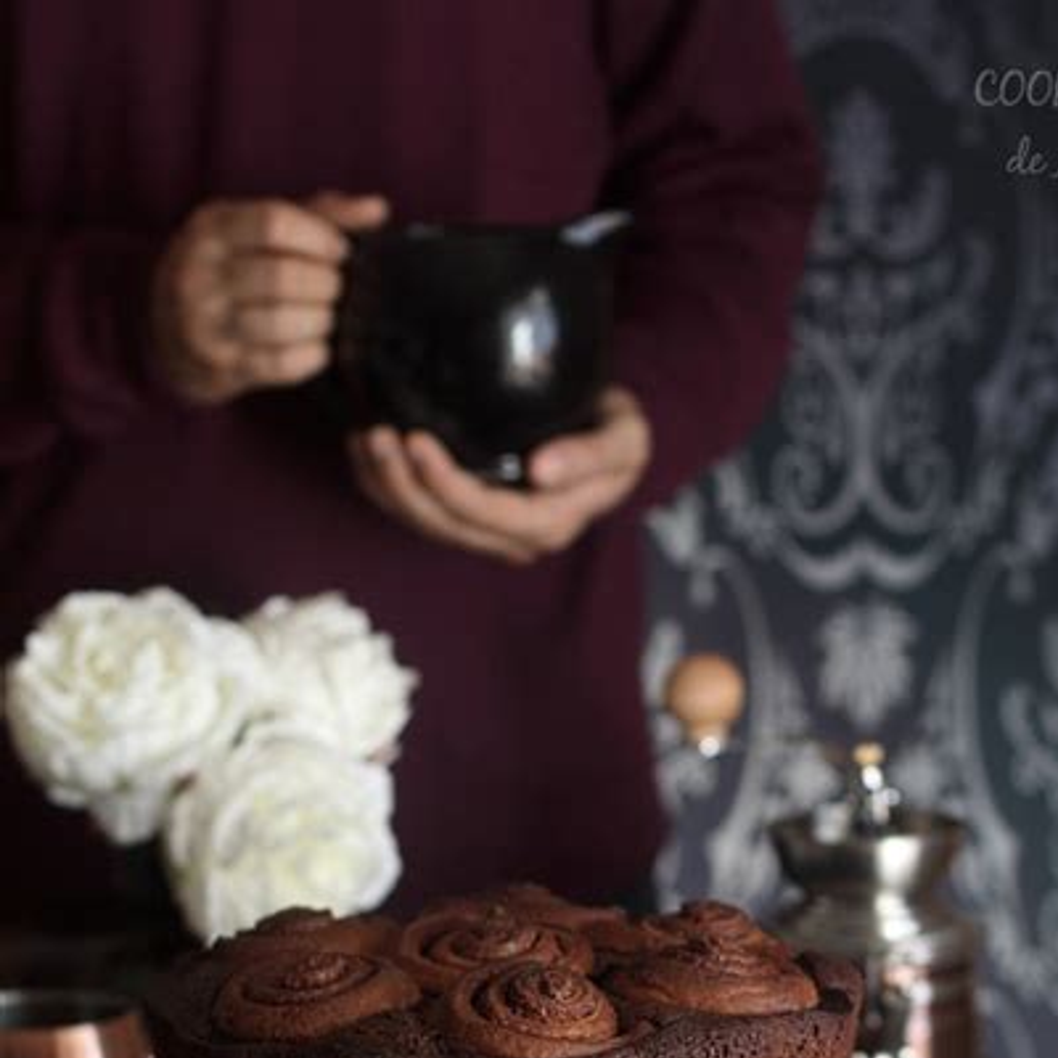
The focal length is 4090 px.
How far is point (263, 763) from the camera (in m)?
1.658
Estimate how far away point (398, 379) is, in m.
1.796
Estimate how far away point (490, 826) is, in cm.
205.6
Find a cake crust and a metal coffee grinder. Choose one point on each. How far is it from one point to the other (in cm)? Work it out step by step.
Cake crust: at (509, 1046), depth ≈ 138.1 cm
Metal coffee grinder: at (874, 913), depth ≈ 172.4 cm
Difference in the image plane ≈ 15.1 cm
Depth difference = 172.4 - 138.1 = 34.3 cm
Straight-line distance = √(difference in the image plane² + depth difference²) = √(15.1² + 34.3²) = 37.5 cm
